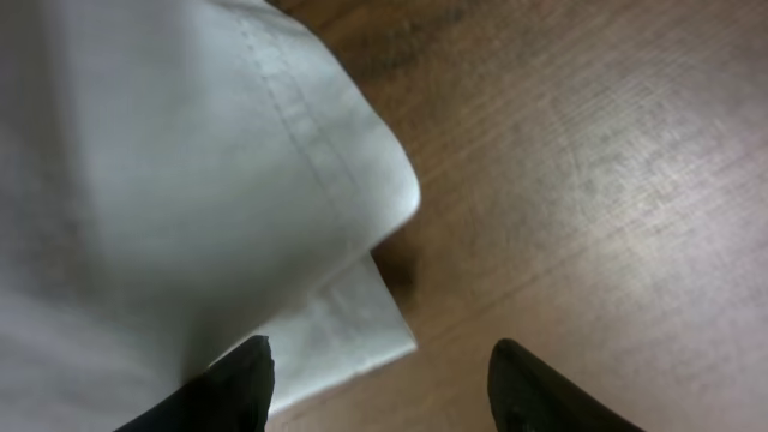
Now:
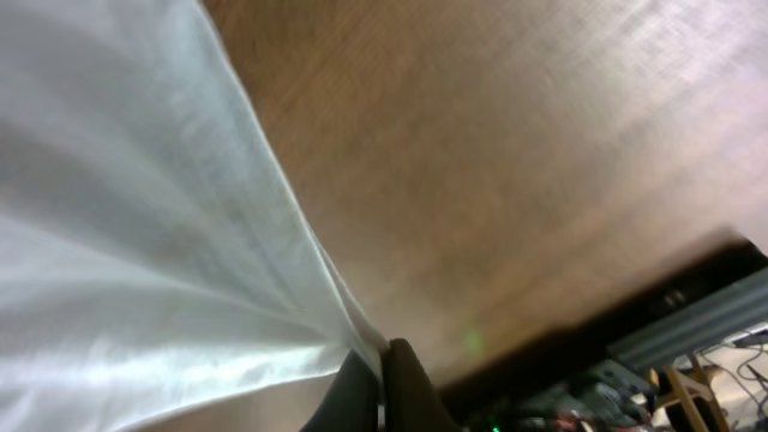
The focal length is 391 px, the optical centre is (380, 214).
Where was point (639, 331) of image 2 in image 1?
out of view
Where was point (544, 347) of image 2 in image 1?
out of view
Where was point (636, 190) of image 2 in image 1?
out of view
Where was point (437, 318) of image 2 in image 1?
out of view
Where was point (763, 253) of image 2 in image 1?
out of view
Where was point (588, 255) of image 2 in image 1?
out of view
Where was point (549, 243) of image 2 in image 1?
out of view
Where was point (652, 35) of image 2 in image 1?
out of view
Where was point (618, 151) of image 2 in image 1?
out of view
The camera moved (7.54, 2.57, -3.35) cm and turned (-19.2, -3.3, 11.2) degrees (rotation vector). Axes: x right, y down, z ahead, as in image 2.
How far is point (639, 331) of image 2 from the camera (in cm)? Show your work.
Match in image 1: out of view, so can't triangulate
Estimated depth ≈ 24.8 cm
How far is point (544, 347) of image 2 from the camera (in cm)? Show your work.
Match in image 1: out of view, so can't triangulate
Estimated depth ≈ 28.6 cm
